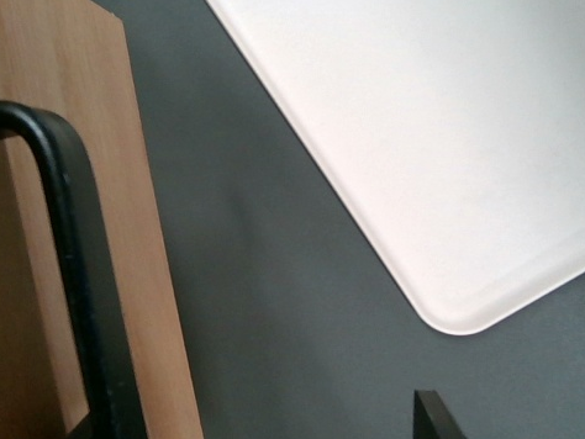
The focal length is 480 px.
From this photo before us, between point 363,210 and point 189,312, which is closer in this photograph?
point 363,210

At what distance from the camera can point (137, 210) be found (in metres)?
0.22

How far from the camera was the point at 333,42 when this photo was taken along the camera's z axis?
35.7cm

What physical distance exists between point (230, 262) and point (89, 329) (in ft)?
0.92

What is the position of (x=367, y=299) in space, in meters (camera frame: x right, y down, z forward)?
(0.058, 0.062, 0.367)

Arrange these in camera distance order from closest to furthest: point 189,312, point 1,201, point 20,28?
point 1,201 → point 20,28 → point 189,312

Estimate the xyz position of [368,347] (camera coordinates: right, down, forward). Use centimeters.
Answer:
(6.0, 10.1, 37.0)

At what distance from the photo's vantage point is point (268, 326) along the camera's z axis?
38.6 centimetres

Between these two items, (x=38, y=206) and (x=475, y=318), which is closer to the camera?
(x=38, y=206)

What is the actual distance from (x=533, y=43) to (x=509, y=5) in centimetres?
3.2

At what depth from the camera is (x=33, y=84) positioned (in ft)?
0.54

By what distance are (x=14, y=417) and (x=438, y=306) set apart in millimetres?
295

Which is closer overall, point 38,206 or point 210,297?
point 38,206

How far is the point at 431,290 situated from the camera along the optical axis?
0.35 metres

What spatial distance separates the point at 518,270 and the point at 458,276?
0.04 m

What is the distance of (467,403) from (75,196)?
33.9 cm

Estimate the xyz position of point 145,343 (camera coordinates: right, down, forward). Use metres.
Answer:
(-0.061, 0.051, 0.194)

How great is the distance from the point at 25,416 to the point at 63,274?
5.0 centimetres

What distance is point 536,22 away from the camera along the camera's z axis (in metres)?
0.33

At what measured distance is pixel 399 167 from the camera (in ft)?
1.16

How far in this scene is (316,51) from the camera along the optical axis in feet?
1.18

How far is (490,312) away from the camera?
0.35 metres

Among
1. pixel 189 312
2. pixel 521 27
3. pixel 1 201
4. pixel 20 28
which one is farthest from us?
pixel 189 312
